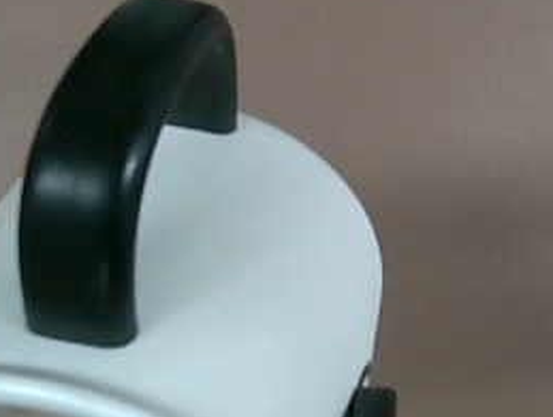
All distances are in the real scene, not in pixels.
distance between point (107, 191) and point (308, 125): 15 in
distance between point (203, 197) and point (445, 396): 16 in
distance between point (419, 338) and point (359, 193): 4 in
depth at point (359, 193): 20 in
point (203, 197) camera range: 6 in
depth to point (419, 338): 20 in
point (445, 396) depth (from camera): 20 in
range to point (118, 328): 5 in
